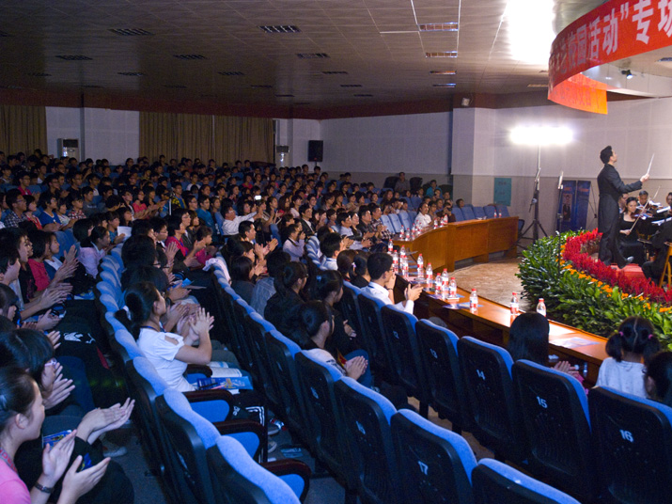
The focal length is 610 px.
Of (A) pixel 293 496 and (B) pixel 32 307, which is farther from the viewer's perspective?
(B) pixel 32 307

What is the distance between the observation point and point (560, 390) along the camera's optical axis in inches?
105

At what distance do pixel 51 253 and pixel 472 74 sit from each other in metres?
9.26

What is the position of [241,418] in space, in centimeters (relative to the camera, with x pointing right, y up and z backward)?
(-46, -80, -291)

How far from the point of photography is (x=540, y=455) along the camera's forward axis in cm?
292

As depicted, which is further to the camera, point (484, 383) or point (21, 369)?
point (484, 383)

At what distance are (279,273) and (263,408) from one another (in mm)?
1410

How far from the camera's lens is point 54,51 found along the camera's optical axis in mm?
10060

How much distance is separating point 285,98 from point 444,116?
4457 mm

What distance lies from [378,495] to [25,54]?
10578 millimetres

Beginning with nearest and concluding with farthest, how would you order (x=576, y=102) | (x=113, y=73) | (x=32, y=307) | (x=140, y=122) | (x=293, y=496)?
(x=293, y=496), (x=32, y=307), (x=576, y=102), (x=113, y=73), (x=140, y=122)

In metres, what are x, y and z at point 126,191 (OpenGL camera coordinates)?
(-3.36, 0.97, -9.68)

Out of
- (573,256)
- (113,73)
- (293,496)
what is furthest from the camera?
(113,73)

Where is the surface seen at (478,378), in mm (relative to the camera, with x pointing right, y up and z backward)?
(750, -664, -3216)

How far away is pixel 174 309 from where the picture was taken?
13.2 feet

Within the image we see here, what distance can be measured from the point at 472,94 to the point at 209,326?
527 inches

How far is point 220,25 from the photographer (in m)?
7.99

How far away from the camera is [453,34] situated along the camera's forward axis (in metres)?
8.14

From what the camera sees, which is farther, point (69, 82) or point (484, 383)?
point (69, 82)

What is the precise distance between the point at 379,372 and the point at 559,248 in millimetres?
4450

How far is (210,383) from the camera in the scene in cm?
354

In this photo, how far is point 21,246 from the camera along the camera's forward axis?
449 cm

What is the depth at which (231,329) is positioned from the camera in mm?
4563
